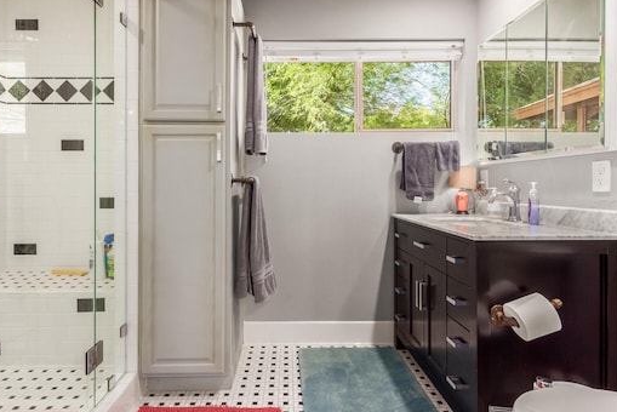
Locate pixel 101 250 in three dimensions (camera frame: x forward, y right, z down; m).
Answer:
(1.85, -0.98, 0.21)

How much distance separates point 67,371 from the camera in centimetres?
166

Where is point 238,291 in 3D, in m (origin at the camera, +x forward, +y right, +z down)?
(2.19, -0.39, 0.46)

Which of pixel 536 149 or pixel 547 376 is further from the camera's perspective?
pixel 536 149

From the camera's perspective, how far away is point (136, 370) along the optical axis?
202 cm

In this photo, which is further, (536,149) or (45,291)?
(536,149)

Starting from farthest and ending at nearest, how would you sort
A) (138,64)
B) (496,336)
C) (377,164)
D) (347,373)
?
(377,164)
(347,373)
(138,64)
(496,336)

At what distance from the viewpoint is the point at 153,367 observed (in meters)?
2.04

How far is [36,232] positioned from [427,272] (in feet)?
5.89

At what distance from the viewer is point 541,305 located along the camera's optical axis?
1378mm

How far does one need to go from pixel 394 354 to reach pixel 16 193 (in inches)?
87.9

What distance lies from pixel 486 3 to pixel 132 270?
8.83 feet

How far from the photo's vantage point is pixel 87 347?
1765mm

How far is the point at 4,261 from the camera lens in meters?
1.47

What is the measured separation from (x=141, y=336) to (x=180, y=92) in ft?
4.12

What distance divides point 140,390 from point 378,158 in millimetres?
1972

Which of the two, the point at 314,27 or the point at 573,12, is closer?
the point at 573,12

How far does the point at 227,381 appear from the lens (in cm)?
212

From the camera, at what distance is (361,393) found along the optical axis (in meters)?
2.11

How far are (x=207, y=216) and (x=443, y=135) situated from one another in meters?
1.71

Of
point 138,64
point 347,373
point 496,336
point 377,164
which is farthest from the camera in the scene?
point 377,164

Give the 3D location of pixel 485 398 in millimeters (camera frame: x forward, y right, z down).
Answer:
(1558, 659, 715)

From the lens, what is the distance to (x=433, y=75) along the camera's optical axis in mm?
2831
